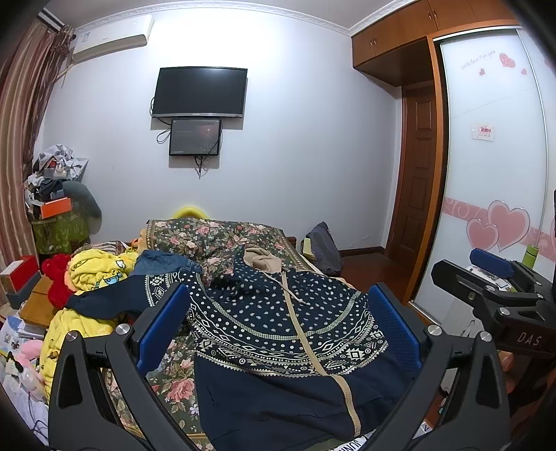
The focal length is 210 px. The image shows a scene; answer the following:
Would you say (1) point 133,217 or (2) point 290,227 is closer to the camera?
(1) point 133,217

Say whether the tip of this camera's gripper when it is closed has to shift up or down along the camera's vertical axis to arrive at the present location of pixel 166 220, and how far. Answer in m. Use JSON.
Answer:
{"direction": "up", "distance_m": 0.050}

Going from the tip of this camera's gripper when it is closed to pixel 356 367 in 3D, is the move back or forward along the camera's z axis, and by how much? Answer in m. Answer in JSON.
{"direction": "forward", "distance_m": 0.174}

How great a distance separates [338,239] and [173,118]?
190.0 cm

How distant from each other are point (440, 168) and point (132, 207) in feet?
7.362

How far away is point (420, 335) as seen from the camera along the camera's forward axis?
0.067 m

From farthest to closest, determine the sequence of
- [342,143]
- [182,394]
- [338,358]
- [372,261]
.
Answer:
[372,261] > [342,143] > [338,358] > [182,394]

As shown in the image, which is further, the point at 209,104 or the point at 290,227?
the point at 290,227

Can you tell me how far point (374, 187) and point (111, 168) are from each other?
8.356ft

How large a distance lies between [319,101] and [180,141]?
1243 mm

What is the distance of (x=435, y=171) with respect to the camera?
3.333 ft

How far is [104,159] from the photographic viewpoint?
1265 millimetres

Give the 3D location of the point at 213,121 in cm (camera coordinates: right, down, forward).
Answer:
(-48.8, -76.8, 142.2)

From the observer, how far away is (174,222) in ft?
2.966

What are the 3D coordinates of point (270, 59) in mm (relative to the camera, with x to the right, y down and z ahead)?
(-66, -1408, 1436)

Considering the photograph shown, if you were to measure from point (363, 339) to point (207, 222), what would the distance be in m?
0.841

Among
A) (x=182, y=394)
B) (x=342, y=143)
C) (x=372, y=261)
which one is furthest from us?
(x=372, y=261)

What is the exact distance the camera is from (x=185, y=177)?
154.9 centimetres

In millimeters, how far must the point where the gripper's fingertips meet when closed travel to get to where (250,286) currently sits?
456

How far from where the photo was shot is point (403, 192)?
2.008 m

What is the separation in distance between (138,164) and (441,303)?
2401mm

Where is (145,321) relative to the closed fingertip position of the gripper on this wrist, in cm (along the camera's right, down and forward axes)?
(-6.3, 1.1, -5.2)

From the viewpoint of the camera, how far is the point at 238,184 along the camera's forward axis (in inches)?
66.72

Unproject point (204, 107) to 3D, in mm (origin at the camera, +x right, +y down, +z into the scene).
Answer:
(-554, -876, 1368)

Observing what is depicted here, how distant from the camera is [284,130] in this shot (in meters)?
1.673

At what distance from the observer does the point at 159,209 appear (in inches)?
60.89

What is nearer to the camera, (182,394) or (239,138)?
(182,394)
